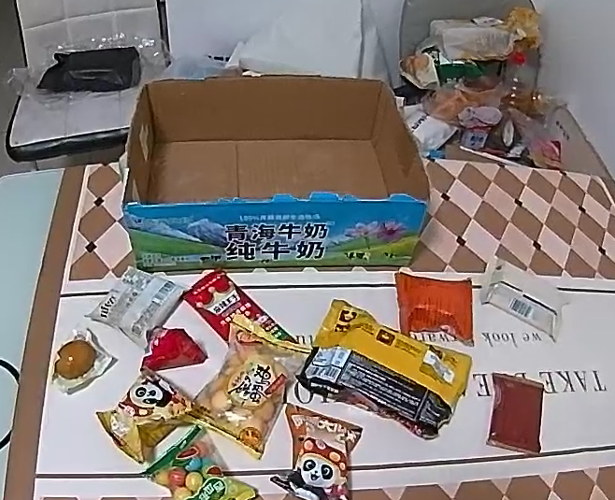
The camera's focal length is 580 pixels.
> The biscuit pouch located at (248, 390) — depth? Use centimetres.
55.9
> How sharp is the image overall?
Slightly soft and grainy
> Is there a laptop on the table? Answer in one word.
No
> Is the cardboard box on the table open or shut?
The cardboard box is open at the top.
> How far into the scene is the small red triangular pack located at (175, 350), counting from the camera? Use centimetres.
58.1
> I need the actual distance from the small red triangular pack located at (175, 350) to the spot at pixel (509, 38), not the on-screen one. Use centimetres.
110.6
> need distance the flat dark-red sachet located at (516, 410) to the long yellow-and-black bag located at (388, 371)
Use centimetres.
15.1
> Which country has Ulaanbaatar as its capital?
Ulaanbaatar is the capital of Mongolia.
